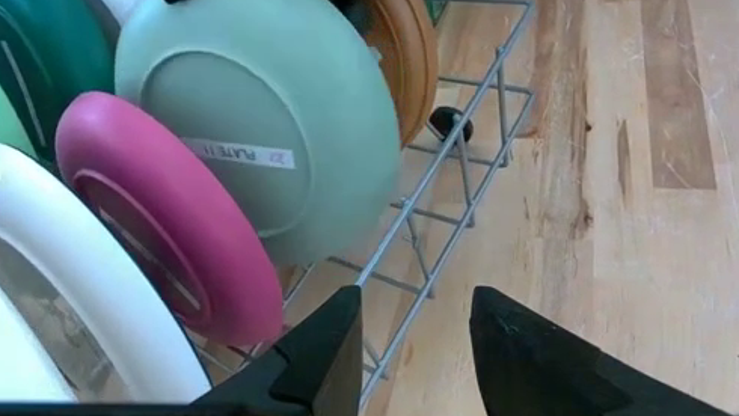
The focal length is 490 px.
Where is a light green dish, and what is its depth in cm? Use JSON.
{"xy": [249, 65], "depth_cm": 25.2}
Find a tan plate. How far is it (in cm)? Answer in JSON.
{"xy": [400, 35], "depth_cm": 32.6}
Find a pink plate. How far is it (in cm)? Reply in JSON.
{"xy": [131, 169], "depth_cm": 24.3}
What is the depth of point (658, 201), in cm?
39.3
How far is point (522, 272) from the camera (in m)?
0.39
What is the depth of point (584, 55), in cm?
52.0
